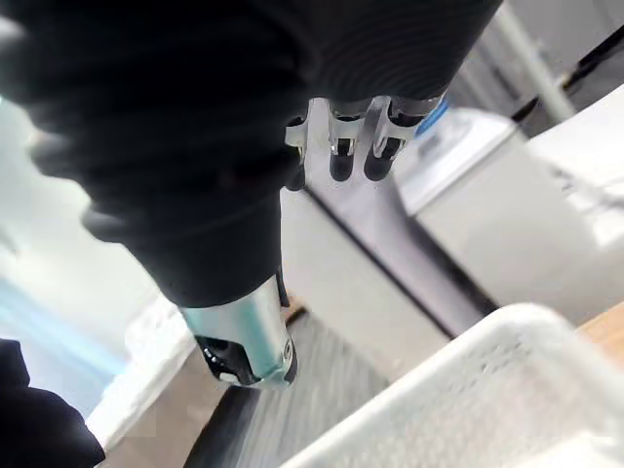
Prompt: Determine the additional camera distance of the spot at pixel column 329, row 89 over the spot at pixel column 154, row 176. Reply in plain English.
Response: The difference in camera distance, the spot at pixel column 329, row 89 minus the spot at pixel column 154, row 176, is 2.0 cm.

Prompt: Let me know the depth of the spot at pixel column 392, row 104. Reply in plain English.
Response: The spot at pixel column 392, row 104 has a depth from the camera of 11.7 cm.

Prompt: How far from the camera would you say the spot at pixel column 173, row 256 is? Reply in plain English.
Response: The camera's distance to the spot at pixel column 173, row 256 comes out to 7.1 cm.

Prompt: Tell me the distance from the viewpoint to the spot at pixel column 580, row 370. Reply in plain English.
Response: The camera is separated from the spot at pixel column 580, row 370 by 19.0 cm.

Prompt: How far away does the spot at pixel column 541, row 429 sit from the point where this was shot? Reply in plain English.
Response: The spot at pixel column 541, row 429 is at a depth of 21.7 cm.

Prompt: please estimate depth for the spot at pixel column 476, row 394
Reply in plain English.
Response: The spot at pixel column 476, row 394 has a depth from the camera of 22.3 cm.

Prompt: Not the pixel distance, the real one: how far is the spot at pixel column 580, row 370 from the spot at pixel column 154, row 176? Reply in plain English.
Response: The spot at pixel column 154, row 176 lies at a distance from the spot at pixel column 580, row 370 of about 26.5 cm.

